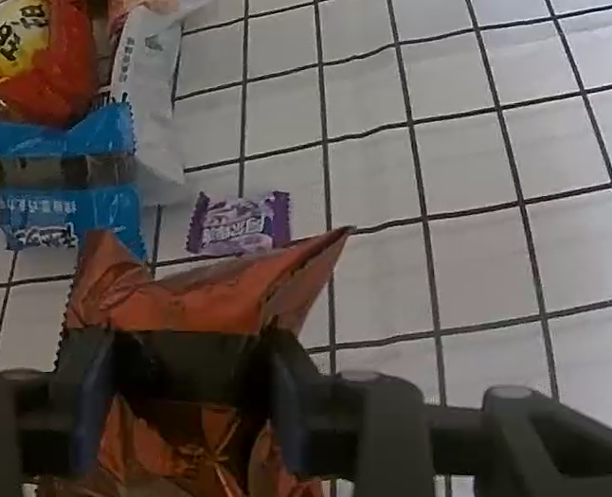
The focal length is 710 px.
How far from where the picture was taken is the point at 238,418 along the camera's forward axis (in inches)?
5.14

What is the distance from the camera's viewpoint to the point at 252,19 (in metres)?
0.36

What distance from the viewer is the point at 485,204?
0.27m

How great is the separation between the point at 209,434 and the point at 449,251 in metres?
0.15

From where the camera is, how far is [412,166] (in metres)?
0.28

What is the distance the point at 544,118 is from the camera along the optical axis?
27.8cm

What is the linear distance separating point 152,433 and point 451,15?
0.846 feet

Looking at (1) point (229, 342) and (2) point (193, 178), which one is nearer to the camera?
(1) point (229, 342)

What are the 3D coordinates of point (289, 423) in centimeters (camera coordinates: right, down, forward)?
(-0.2, 2.7, 10.6)

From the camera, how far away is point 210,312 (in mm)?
138

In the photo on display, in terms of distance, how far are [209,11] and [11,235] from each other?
166mm

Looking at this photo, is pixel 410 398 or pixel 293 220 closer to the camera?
pixel 410 398

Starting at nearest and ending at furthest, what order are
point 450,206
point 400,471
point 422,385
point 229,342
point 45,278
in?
point 400,471
point 229,342
point 422,385
point 450,206
point 45,278

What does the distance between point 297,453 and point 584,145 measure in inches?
8.39

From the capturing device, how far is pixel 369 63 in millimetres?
318

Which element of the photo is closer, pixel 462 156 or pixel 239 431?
pixel 239 431

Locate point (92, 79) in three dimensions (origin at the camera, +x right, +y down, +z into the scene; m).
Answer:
(-0.093, -0.074, 0.293)

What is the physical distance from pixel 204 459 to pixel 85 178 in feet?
0.58

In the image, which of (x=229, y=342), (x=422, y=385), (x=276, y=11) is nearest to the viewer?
(x=229, y=342)

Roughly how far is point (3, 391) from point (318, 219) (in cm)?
20.5

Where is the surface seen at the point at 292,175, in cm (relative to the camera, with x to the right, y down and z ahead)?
(-0.6, -3.1, 29.9)

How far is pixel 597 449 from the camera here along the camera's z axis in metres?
0.08

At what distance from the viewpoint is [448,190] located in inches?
10.81
